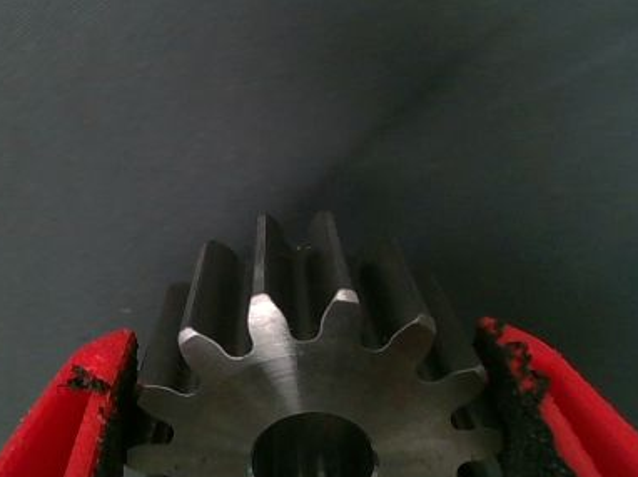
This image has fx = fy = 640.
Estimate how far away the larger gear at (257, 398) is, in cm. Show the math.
Physical span ≈ 4.1 cm
Edge pixels: (141, 398), (473, 398)
Span in the image = 473 − 141 = 332 px
Distance from the camera = focal length × physical span ÷ span in the image = 640 × 4.1 ÷ 332 = 7.9 cm
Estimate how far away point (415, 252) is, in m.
0.147
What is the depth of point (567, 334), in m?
0.155
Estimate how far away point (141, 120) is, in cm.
13.8
